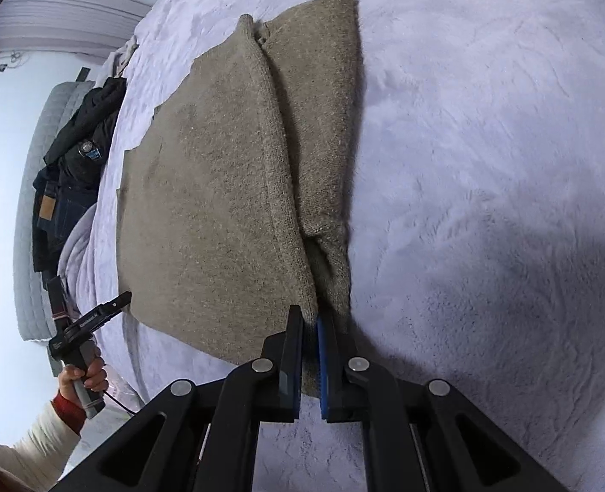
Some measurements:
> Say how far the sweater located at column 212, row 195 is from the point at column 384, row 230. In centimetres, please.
12.5
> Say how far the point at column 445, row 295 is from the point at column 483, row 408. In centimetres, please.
4.5
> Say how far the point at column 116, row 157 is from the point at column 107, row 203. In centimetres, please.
14.8
